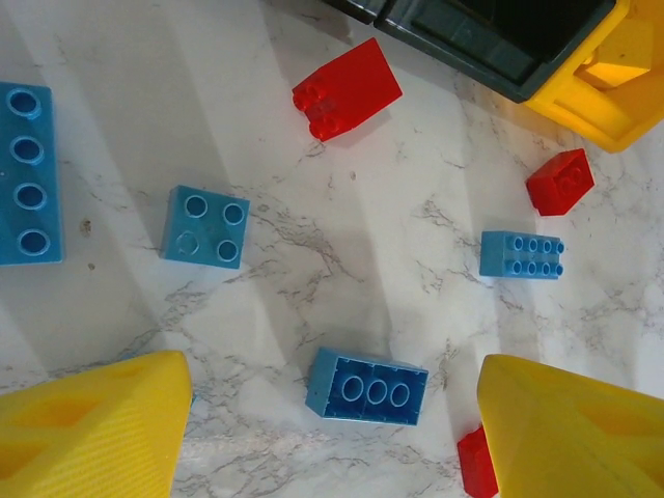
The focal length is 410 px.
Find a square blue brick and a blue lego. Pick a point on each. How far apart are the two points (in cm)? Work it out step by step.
Square blue brick: pixel (205, 222), depth: about 17.2 cm
Blue lego: pixel (351, 386), depth: about 21.2 cm
Offset in the image plane: about 10.5 cm
Depth offset = 21.2 - 17.2 = 4.0 cm
Total distance = sqrt(offset in the image plane^2 + depth offset^2) = sqrt(10.5^2 + 4.0^2) = 11.2 cm
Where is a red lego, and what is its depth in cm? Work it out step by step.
Pixel: (356, 85)
Edges: (306, 115), (389, 67)
Span in pixels = sqrt((389 - 306)^2 + (115 - 67)^2) = 96 px
True span: about 4.8 cm
Distance = focal length * true span / span in pixels = 410 * 4.8 / 96 = 20.5 cm
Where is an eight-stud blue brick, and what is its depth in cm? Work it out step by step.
Pixel: (513, 254)
Edges: (520, 277), (523, 233)
Span in pixels = sqrt((523 - 520)^2 + (277 - 233)^2) = 44 px
True span: about 3.0 cm
Distance = focal length * true span / span in pixels = 410 * 3.0 / 44 = 28.0 cm
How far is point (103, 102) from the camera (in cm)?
17.0
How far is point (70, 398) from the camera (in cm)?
7.1
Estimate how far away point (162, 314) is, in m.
0.18
